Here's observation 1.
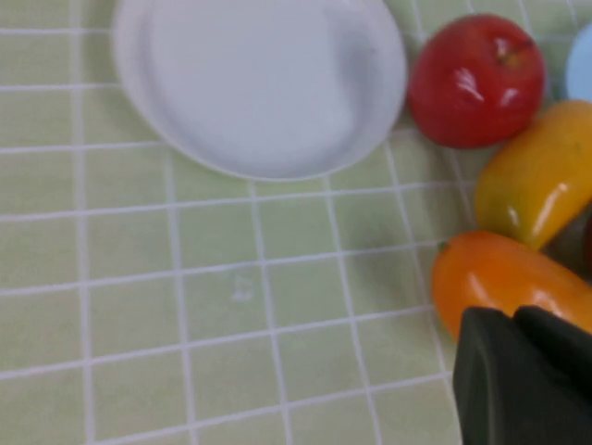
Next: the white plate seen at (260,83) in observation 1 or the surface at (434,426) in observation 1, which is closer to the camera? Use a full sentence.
Of the white plate seen at (260,83) in observation 1 and the surface at (434,426) in observation 1, the lower depth value goes to the surface at (434,426) in observation 1.
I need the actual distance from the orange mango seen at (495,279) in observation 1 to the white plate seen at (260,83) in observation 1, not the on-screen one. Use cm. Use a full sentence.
Taking depth into account, the orange mango seen at (495,279) in observation 1 and the white plate seen at (260,83) in observation 1 are 18.6 centimetres apart.
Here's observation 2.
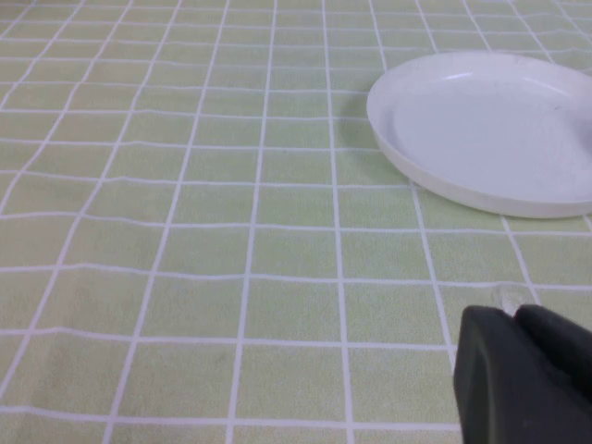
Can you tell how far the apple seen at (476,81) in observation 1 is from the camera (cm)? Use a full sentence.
Judging by eye, the apple seen at (476,81) in observation 1 is 31.7 centimetres from the camera.
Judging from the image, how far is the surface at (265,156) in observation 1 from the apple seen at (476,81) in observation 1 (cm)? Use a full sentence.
Going straight from the surface at (265,156) in observation 1 to the apple seen at (476,81) in observation 1 covers 12.9 centimetres.
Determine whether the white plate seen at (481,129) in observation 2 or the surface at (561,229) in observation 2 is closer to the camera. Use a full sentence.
The white plate seen at (481,129) in observation 2 and the surface at (561,229) in observation 2 differ in depth, and the closer of them is the surface at (561,229) in observation 2.
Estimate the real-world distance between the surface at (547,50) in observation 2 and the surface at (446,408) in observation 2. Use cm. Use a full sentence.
Measured in 3D, the distance from the surface at (547,50) in observation 2 to the surface at (446,408) in observation 2 is 37.9 centimetres.
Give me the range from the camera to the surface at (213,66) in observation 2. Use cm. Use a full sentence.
Measured from the camera, the surface at (213,66) in observation 2 is 46.5 centimetres away.
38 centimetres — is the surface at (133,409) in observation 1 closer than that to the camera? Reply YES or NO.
YES.
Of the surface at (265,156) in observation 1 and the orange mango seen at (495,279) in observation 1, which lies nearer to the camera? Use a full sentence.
Depth-wise, of the surface at (265,156) in observation 1 and the orange mango seen at (495,279) in observation 1, the nearer is the orange mango seen at (495,279) in observation 1.
